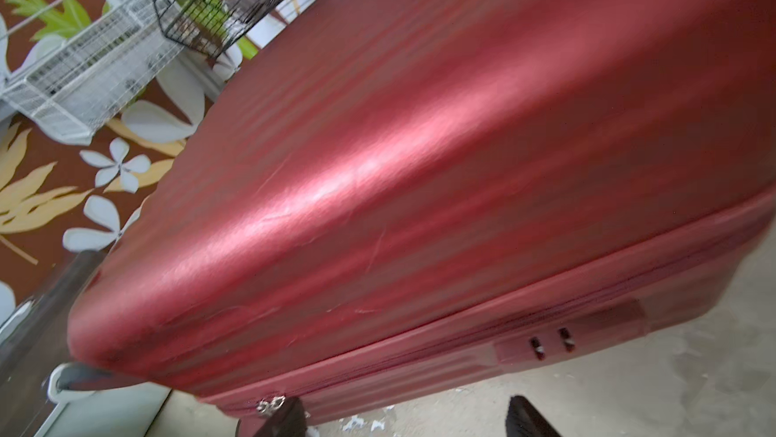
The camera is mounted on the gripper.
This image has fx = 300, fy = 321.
Query: The suitcase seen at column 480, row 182 — how far ahead of the fingertips along the approach axis?
A. 4.1 cm B. 8.3 cm
Result: A.
Query: What vertical offset, in the gripper frame, lies between the suitcase and the gripper's approach axis?
A. up 5.9 cm B. down 5.9 cm
Result: A.
Query: Tell me whether the suitcase is left or right of the end effector.
A. left B. right
Result: B.
